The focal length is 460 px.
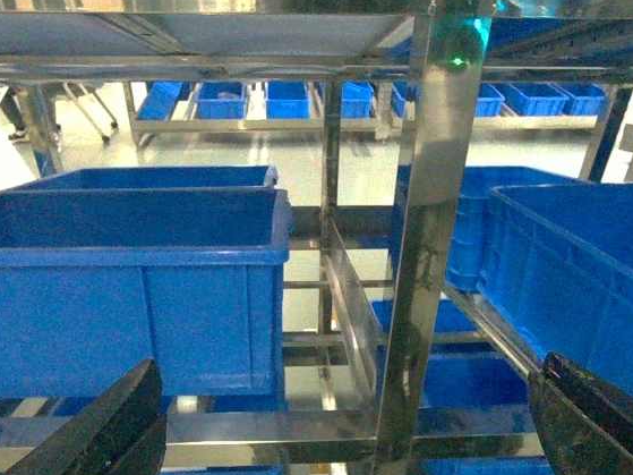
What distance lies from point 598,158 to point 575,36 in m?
0.738

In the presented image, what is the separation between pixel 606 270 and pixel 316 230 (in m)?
0.748

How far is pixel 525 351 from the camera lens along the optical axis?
600 mm

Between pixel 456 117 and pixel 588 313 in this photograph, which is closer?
pixel 456 117

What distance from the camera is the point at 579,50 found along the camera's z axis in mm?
498

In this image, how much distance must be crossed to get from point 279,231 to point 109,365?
226 millimetres

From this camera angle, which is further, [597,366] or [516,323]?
[516,323]

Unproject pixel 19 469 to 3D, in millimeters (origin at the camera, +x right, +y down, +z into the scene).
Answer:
(-44, 35, 66)

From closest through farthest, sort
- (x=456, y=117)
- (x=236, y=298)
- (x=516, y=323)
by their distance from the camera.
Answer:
1. (x=456, y=117)
2. (x=236, y=298)
3. (x=516, y=323)

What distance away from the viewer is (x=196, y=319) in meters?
0.453

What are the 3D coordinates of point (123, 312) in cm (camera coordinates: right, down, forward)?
(-19.0, 7.4, 44.8)

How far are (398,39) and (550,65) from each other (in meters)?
0.294

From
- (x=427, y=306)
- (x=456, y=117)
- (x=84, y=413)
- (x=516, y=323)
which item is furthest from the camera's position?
(x=516, y=323)

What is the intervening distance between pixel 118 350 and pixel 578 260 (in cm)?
49.0

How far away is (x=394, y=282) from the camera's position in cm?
35.8

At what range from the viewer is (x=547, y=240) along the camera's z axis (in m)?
0.545

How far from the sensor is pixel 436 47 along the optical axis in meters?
0.279

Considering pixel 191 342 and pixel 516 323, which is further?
pixel 516 323

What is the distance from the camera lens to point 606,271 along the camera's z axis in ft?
1.449

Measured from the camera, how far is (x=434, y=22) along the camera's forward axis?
0.274 metres

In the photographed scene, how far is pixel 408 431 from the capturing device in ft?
1.416

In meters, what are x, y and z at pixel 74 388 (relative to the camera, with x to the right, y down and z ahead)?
(-0.258, 0.161, 0.476)

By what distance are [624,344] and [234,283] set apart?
368mm
